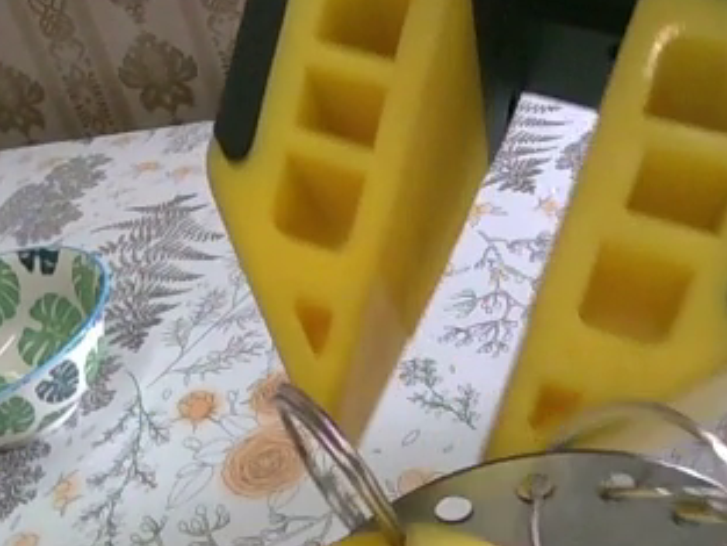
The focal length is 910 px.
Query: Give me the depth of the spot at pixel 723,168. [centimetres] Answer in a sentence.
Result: The distance between the lens and the spot at pixel 723,168 is 9.6 cm.
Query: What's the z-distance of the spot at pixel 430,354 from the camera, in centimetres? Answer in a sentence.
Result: The spot at pixel 430,354 appears at a camera distance of 41.5 cm.
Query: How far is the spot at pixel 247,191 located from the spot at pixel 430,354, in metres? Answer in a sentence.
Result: The spot at pixel 247,191 and the spot at pixel 430,354 sit about 0.311 m from each other.
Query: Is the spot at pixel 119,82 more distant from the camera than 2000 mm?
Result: no
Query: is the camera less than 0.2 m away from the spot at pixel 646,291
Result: yes
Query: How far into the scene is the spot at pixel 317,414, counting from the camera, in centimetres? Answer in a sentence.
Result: The distance between the lens and the spot at pixel 317,414 is 10.4 cm.
